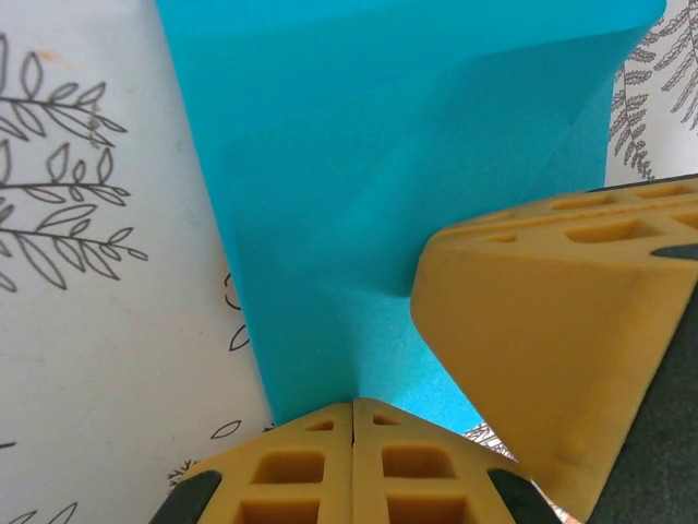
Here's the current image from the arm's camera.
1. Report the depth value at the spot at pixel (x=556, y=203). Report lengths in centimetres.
8.3
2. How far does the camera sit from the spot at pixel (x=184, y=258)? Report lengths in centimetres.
6.5
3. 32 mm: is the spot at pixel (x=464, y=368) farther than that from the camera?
yes
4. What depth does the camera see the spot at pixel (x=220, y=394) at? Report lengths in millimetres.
76
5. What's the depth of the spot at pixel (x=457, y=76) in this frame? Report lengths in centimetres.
7.4
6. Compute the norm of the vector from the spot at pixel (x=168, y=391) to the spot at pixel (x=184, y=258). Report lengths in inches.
0.9
